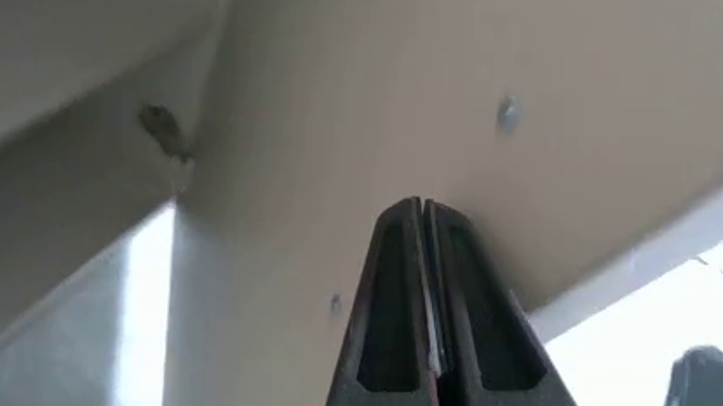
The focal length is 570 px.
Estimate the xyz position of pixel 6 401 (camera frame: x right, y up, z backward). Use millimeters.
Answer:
(-378, -212, -600)

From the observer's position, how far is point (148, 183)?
26.76 inches

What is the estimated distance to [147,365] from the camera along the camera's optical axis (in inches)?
26.97

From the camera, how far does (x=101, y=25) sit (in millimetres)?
428

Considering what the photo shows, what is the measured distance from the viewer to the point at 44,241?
23.69 inches

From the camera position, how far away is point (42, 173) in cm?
63.1

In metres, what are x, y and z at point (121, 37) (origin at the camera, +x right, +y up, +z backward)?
(-0.175, 0.120, -0.430)

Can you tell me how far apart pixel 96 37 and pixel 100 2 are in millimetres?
35

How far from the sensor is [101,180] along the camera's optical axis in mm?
659

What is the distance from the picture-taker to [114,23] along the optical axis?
434 mm

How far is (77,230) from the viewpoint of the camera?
0.623 metres

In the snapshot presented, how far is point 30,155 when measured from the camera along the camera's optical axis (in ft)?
2.089

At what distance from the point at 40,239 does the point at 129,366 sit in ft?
0.606

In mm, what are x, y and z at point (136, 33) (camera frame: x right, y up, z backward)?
(-166, 125, -438)
